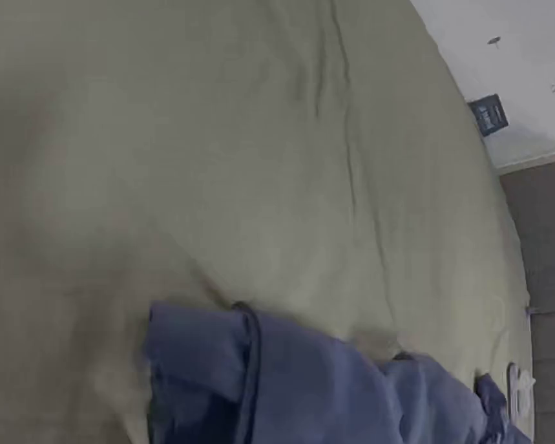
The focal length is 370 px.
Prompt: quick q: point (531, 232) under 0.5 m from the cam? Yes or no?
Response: No.

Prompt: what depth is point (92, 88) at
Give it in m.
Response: ~0.126 m.

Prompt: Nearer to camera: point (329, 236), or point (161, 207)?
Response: Point (161, 207).

